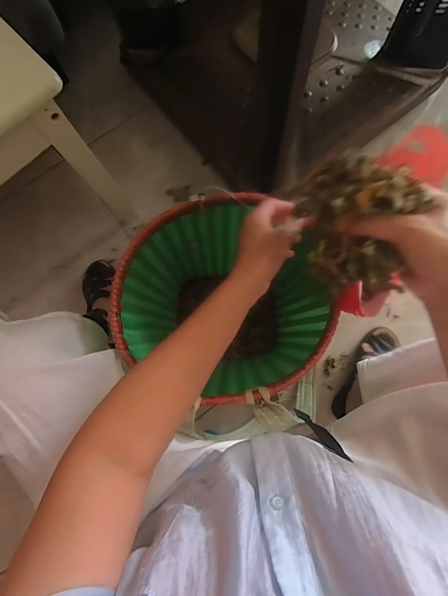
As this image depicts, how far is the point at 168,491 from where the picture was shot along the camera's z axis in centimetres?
33.1

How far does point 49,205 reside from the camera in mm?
934

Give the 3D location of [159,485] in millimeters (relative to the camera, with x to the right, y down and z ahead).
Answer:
(-69, 202, 335)

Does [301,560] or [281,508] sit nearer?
[301,560]

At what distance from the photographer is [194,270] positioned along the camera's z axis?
2.252ft

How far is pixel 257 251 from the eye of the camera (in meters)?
0.329

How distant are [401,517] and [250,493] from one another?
0.357 feet

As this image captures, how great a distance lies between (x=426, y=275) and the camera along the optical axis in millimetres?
252

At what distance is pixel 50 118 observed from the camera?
49.0 cm

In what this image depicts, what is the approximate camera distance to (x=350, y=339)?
74.8cm

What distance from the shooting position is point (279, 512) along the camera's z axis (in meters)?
0.237

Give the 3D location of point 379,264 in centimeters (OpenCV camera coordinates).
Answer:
(13.5, -2.9, 27.0)

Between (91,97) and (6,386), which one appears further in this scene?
(91,97)

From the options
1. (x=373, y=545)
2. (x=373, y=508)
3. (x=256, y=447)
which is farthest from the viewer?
(x=256, y=447)

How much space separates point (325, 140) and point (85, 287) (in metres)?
0.690

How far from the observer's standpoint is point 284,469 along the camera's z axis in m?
0.266

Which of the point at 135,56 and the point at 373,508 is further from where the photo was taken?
the point at 135,56

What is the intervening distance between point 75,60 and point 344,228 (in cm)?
124.3

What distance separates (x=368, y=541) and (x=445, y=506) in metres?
0.192

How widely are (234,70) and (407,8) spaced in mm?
427

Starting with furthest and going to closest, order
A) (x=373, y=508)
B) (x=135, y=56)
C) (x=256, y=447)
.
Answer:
(x=135, y=56), (x=256, y=447), (x=373, y=508)

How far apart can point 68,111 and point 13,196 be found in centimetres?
45.0

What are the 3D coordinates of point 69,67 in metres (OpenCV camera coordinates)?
(-0.524, -0.784, 1.055)
